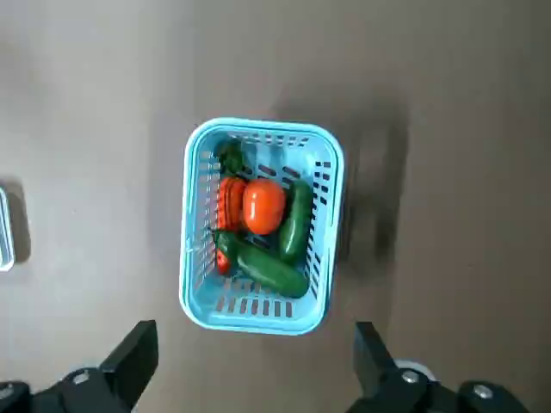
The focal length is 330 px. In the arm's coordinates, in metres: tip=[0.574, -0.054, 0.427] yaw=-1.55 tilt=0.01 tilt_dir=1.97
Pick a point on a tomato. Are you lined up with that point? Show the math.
Tomato: pixel (263, 206)
Spot straight below the gripper: (273, 216)
Gap right in the picture ≈ -0.015 m
Gap up in the picture ≈ 0.015 m
Picture right, in the arm's axes = (cos(yaw), sin(yaw)) = (cos(-1.55), sin(-1.55)) = (0.021, -1.000)
Picture up, in the arm's axes = (-sin(yaw), cos(yaw)) = (1.000, 0.021)
Move = gap right * picture right + gap up * picture up = -0.015 * (0.021, -1.000) + 0.015 * (1.000, 0.021) = (0.015, 0.015) m
Goal = tip + move = (0.574, -0.054) + (0.015, 0.015) = (0.589, -0.039) m
Length of the move = sqrt(0.015^2 + 0.015^2) = 0.021 m
Lined up (within 0.02 m)? 0.021 >= 0.02, so no
